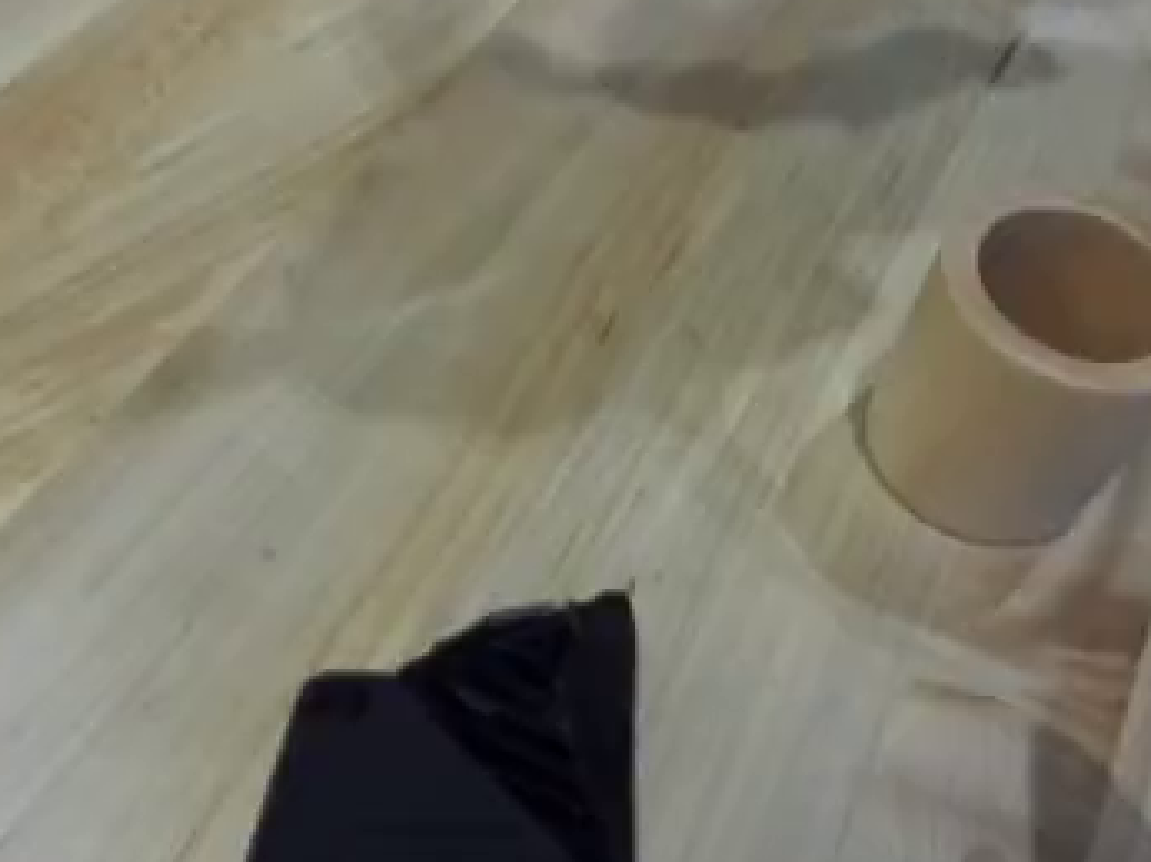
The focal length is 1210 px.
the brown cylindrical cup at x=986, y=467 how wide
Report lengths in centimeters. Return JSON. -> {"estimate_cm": 6}
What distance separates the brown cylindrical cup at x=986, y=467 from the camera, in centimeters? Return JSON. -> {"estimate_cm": 26}
